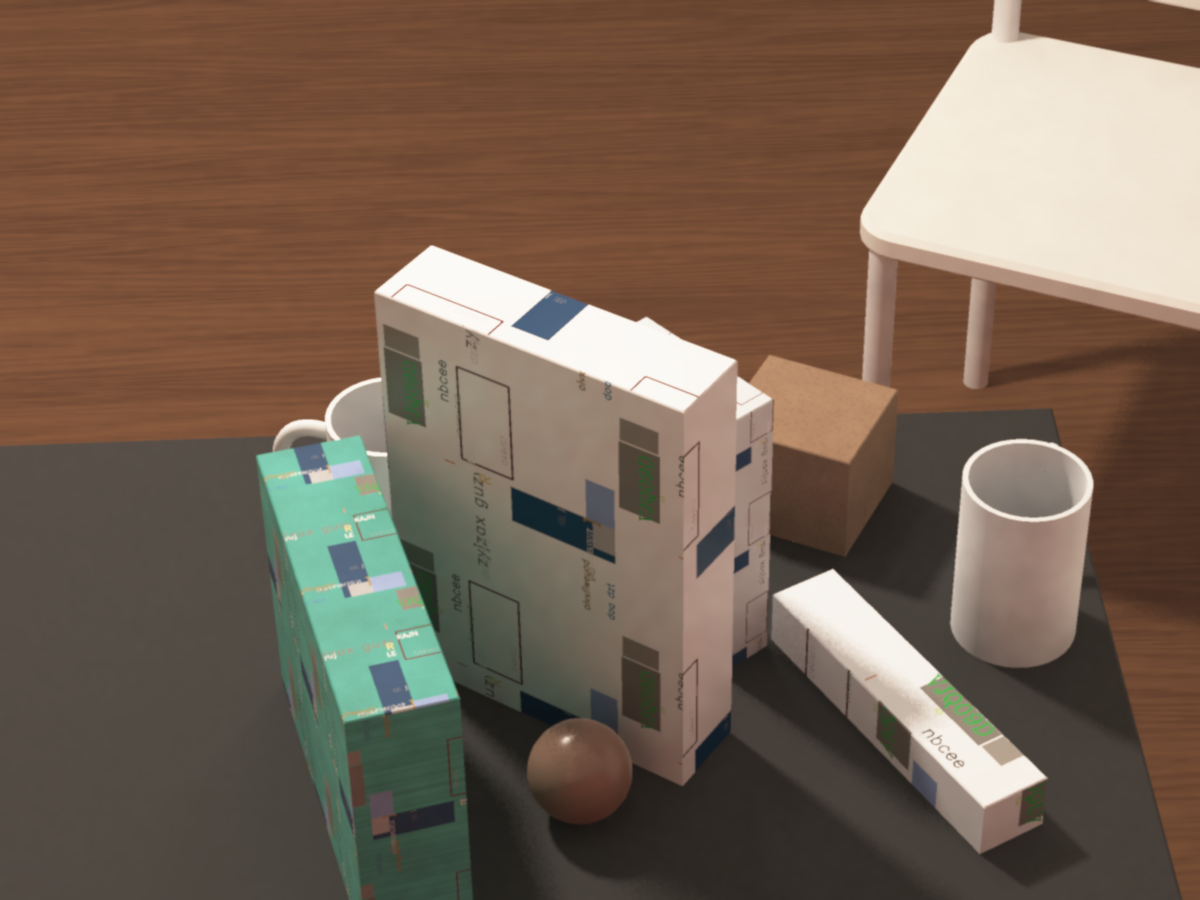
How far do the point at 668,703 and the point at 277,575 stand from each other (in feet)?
0.73

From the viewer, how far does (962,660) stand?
5.365 ft

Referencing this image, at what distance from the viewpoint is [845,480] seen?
5.481 ft

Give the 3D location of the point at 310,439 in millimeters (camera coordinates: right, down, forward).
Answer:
(-184, -7, 1805)

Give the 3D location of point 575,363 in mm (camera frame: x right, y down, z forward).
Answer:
(-12, -44, 1428)

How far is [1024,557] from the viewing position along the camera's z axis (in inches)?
62.11

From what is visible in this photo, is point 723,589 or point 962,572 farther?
point 962,572

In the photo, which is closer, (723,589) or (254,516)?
(723,589)

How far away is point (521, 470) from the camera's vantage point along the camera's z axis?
4.890ft

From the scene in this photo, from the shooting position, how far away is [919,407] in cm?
325.3

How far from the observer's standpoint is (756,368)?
130.53 inches

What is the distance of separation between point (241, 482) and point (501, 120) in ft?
6.66

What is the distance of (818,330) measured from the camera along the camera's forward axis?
11.063 feet

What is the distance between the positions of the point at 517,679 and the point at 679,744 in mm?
108

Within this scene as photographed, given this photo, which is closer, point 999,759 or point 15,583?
point 999,759

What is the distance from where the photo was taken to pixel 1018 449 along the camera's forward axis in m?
1.62

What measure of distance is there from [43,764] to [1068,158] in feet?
5.02
